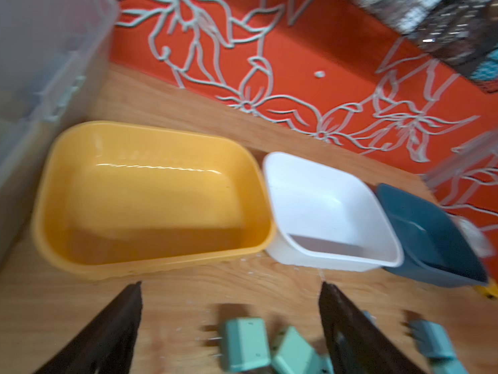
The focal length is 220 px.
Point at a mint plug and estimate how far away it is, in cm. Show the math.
Pixel: (245, 344)
Edge pixels: (220, 348), (267, 340)
Apparent size = √((267 - 220)² + (348 - 340)²) = 48 px
Real size ≈ 5.0 cm
Distance = focal length × real size / apparent size = 220 × 5.0 / 48 = 22.9 cm
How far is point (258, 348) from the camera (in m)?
0.23
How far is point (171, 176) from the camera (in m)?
0.34
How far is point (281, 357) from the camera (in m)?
0.23
